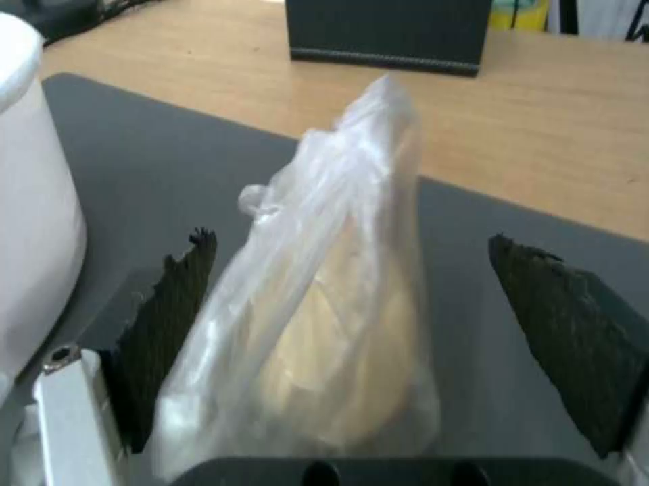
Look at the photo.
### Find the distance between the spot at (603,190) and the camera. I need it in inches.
It's roughly 9 inches from the lens.

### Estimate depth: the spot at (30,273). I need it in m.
Approximately 0.16 meters.

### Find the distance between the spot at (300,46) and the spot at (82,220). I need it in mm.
About 252 millimeters.

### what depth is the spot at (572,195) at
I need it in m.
Somewhere near 0.22 meters.

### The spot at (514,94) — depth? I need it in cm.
30 centimeters or so.

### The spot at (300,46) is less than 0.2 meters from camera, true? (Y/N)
N.

